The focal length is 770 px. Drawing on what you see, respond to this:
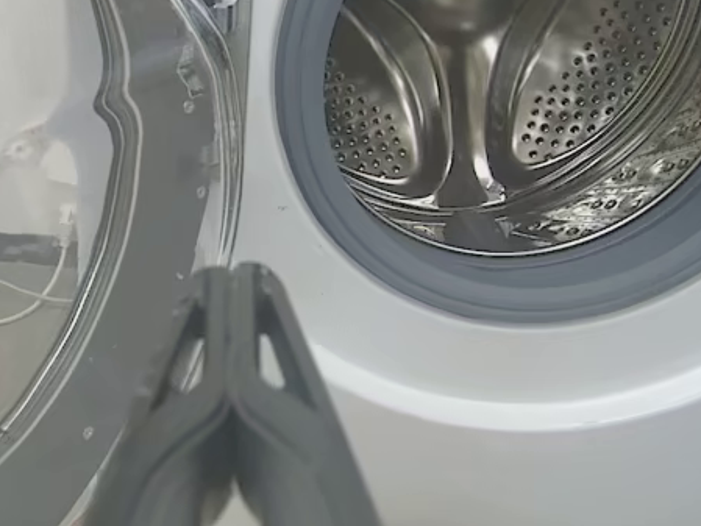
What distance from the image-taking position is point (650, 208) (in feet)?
1.799

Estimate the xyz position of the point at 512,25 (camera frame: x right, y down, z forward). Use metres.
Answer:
(0.171, -0.255, 0.826)

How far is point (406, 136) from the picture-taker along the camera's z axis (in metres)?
0.875

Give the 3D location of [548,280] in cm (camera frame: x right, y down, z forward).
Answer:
(13.6, 1.1, 54.6)

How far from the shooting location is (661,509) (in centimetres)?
61.4

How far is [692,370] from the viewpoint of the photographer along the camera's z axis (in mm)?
568

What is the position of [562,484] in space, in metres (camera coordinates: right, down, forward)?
(0.158, 0.167, 0.600)

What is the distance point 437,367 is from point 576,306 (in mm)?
105

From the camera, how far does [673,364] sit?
56.6 centimetres

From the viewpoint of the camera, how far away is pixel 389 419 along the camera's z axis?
56.7 centimetres

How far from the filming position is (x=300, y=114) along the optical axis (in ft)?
1.577

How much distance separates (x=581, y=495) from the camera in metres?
0.605

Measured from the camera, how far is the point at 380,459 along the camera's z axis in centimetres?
58.3

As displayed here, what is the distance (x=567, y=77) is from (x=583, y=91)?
2.2 centimetres
